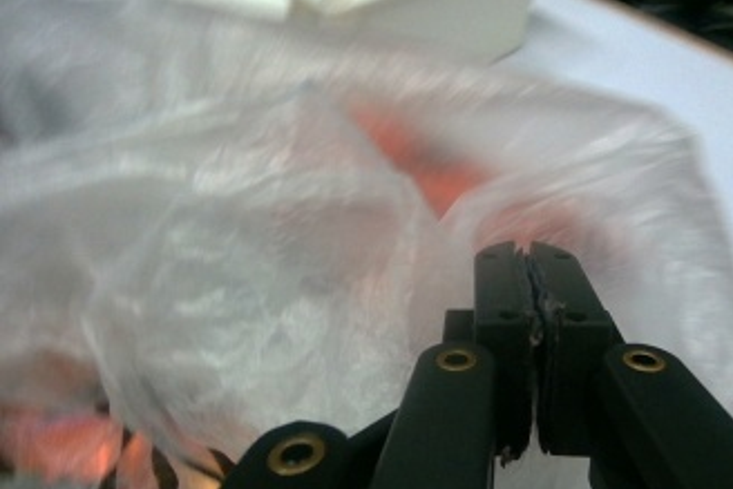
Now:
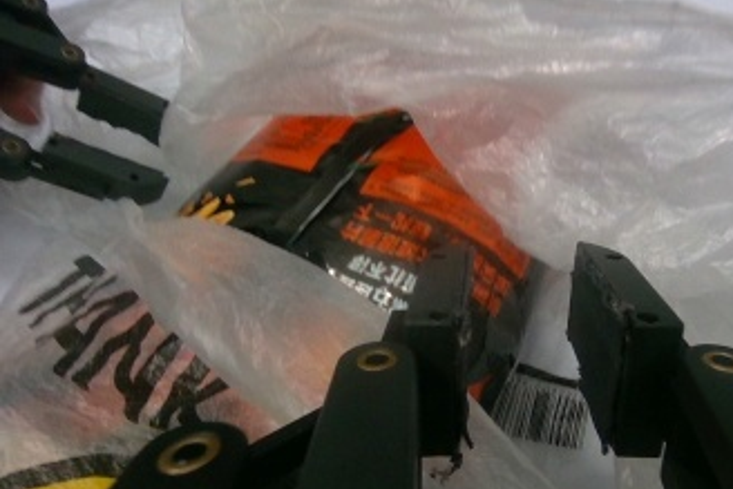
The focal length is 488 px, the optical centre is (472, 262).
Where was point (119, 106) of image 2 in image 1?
moved
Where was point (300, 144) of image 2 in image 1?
moved
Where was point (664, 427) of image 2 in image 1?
on the gripper
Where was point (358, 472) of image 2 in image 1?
on the gripper
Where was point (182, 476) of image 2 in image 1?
on the gripper
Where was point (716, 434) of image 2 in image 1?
on the gripper
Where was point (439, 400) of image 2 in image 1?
on the gripper
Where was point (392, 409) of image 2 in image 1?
on the gripper
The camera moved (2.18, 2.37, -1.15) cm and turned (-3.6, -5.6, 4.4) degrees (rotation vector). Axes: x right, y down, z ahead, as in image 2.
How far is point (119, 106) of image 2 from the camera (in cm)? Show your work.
Match in image 1: it moved, so can't triangulate
Estimated depth ≈ 21.1 cm
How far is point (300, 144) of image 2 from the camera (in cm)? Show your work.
Match in image 1: it moved, so can't triangulate
Estimated depth ≈ 19.0 cm
